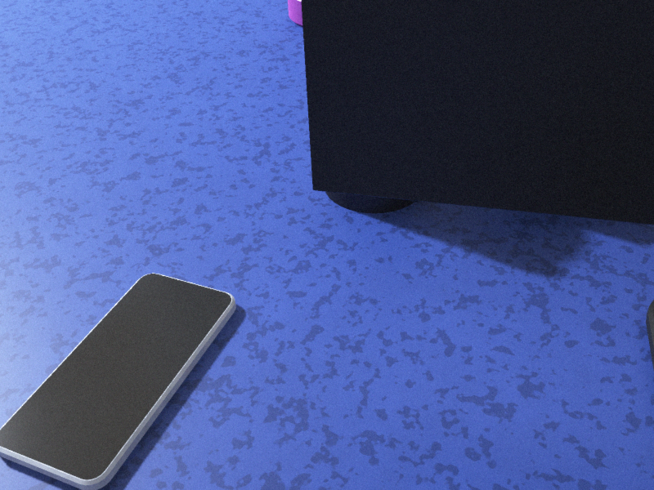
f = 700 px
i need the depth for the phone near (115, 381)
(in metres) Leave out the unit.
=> 0.385
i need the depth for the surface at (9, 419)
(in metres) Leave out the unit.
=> 0.368
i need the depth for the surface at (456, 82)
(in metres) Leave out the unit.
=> 0.279
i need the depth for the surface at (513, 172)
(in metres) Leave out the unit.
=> 0.298
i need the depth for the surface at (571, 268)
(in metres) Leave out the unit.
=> 0.455
